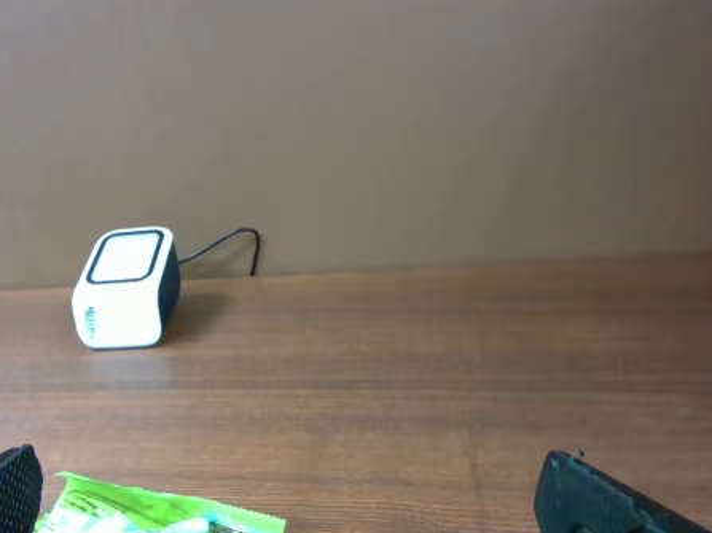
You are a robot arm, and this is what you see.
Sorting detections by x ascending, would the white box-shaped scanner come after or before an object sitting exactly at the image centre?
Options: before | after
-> before
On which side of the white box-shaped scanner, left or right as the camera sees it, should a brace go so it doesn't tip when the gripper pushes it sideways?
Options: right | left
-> left
